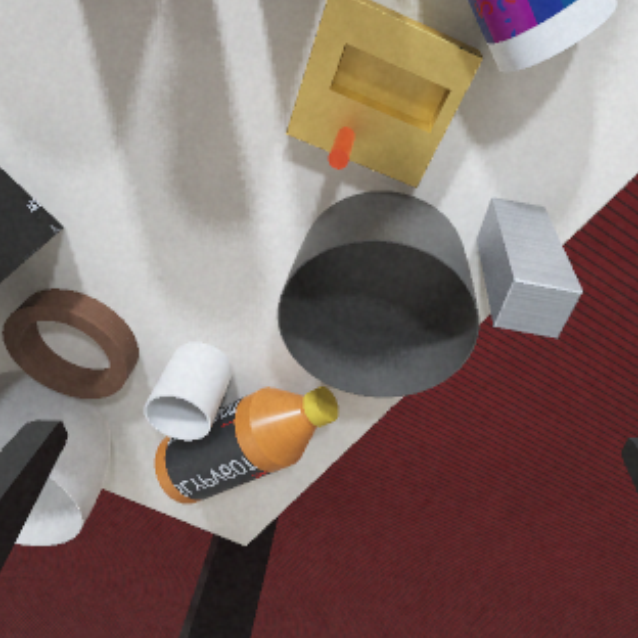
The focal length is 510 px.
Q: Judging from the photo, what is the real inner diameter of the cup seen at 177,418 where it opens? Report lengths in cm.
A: 5.0
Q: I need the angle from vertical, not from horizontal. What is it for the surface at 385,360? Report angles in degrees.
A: 2
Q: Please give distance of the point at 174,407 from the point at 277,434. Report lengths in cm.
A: 9.8
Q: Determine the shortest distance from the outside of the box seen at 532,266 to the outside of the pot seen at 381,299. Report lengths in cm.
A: 0.7
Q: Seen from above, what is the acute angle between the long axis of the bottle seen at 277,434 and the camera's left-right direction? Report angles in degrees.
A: 39
